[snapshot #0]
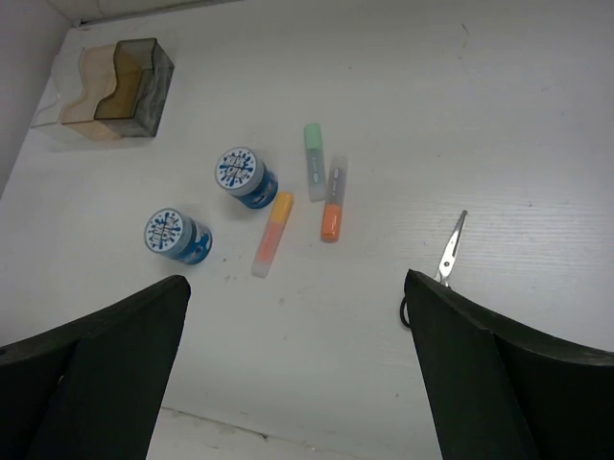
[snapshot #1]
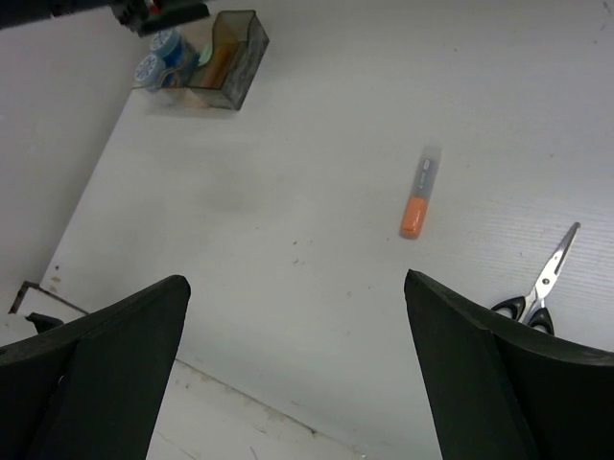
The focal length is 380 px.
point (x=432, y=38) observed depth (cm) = 53.7
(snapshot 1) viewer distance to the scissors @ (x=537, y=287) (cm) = 38.2
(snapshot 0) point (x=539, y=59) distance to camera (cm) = 48.9
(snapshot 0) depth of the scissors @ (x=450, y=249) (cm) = 45.0
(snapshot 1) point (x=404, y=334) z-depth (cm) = 42.4
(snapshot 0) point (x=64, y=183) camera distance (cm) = 69.4
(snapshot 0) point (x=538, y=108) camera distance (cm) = 47.0
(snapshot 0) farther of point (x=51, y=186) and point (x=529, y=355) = point (x=51, y=186)
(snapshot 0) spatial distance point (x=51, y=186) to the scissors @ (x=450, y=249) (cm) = 70.7
